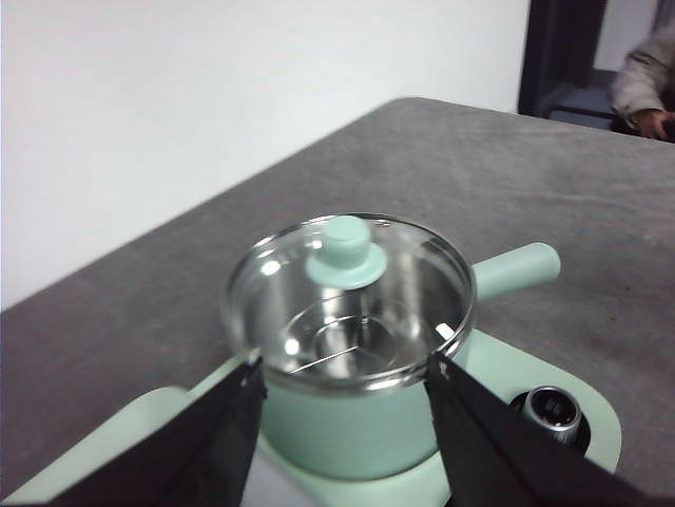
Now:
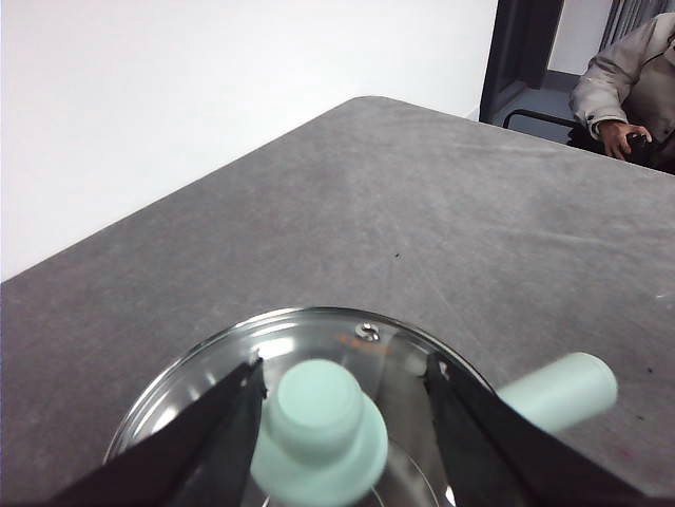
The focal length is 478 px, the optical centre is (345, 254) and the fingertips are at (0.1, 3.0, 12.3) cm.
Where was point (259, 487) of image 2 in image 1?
[312, 280]
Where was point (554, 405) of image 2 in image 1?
[507, 274]
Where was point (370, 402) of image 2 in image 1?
[377, 246]
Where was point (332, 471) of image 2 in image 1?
[353, 270]
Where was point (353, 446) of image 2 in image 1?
[365, 262]
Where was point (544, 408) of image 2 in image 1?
[499, 276]
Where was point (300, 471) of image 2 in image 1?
[335, 271]
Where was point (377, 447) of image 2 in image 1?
[379, 264]
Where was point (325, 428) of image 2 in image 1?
[347, 243]
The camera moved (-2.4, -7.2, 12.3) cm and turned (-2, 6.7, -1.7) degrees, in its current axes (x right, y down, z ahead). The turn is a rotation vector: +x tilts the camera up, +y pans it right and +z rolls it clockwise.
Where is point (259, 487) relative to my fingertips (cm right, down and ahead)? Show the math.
Same point in image 1: (312, 280)
Lens distortion: small
Corrected for the turn = (312, 280) rotated by (2, -6.7, 1.7) degrees = (255, 262)
Shift in y = 262 - 487 = -225 px
Pixels from centre = 262 - 254 = 8 px
Depth = (focal length * move down - pixels from centre * move ahead) / shift = (478 * (-7.2) - 8 * 12.3) / (-225) = (-3441.6 - 98.4) / (-225) = -3540 / (-225) = 15.7 cm
Right of the camera = (x - centre x) * depth / focal length = (259 - 345) * 15.7 / 478 = -2.8 cm
Down from the camera = (y - centre y) * depth / focal length = (487 - 254) * 15.7 / 478 = 7.7 cm
Offset = (right, down, depth) - fingertips = (-2.8, 7.7, 15.7) - (0.1, 3.0, 12.3) = (-2.9, 4.7, 3.4) cm
Between the fingers? no
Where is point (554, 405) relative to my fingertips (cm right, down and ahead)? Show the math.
Same point in image 1: (507, 274)
Lens distortion: small
Corrected for the turn = (507, 274) rotated by (2, -6.7, 1.7) degrees = (446, 261)
Shift in y = 261 - 405 = -144 px
Pixels from centre = 261 - 254 = 7 px
Depth = (focal length * move down - pixels from centre * move ahead) / shift = (478 * (-7.2) - 7 * 12.3) / (-144) = (-3441.6 - 86.1) / (-144) = -3527.7 / (-144) = 24.5 cm
Right of the camera = (x - centre x) * depth / focal length = (554 - 345) * 24.5 / 478 = 10.7 cm
Down from the camera = (y - centre y) * depth / focal length = (405 - 254) * 24.5 / 478 = 7.7 cm
Offset = (right, down, depth) - fingertips = (10.7, 7.7, 24.5) - (0.1, 3.0, 12.3) = (10.6, 4.7, 12.2) cm
Between the fingers? no
